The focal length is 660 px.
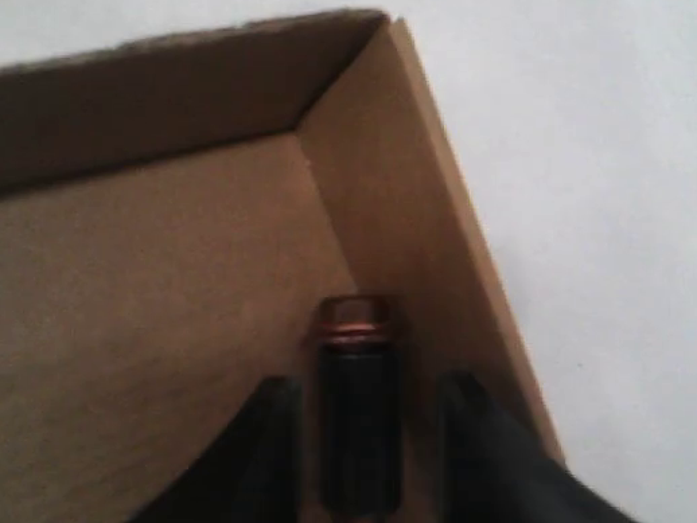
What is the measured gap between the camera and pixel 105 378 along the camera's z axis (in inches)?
5.50

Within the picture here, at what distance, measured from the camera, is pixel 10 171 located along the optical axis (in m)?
0.13

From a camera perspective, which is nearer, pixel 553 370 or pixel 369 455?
pixel 369 455

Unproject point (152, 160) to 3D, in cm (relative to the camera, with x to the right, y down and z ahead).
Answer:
(-4.5, -2.3, 15.2)

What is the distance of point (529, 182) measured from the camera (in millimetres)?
191

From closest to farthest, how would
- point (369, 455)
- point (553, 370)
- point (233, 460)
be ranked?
point (233, 460) < point (369, 455) < point (553, 370)

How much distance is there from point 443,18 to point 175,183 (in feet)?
0.31

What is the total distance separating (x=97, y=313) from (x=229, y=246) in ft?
0.10

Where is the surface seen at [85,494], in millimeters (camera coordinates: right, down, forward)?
(-52, 46, 135)

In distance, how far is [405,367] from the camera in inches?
5.90

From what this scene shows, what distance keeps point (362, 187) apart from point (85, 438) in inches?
3.01

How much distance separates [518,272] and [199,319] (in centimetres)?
8.8

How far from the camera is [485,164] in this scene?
0.19 metres

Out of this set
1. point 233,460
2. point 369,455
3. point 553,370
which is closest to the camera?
point 233,460

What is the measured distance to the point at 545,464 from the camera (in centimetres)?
8.5

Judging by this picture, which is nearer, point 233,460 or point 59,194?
point 233,460

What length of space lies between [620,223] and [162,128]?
0.453 ft

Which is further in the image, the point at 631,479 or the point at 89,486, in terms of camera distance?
the point at 631,479

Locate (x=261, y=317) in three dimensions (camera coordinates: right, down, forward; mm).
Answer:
(-20, 13, 154)

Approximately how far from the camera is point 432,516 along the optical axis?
0.15m

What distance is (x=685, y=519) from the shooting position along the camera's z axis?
189mm

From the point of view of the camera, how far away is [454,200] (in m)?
0.12

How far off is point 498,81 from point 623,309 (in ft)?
0.25
